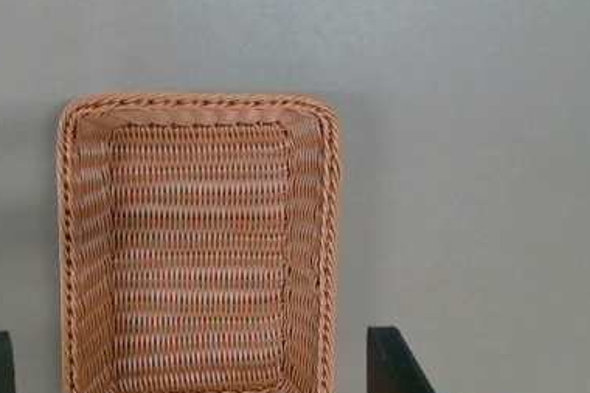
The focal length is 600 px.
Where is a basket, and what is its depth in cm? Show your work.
Location: (197, 199)
Edges: (62, 277), (334, 277)
Size in the image = 334 - 62 = 272 px
Real size ≈ 23.7 cm
Depth = focal length * real size / size in the image = 600 * 23.7 / 272 = 52.3 cm
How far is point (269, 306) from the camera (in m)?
0.58
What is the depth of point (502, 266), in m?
0.59
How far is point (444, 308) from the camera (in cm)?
59.7
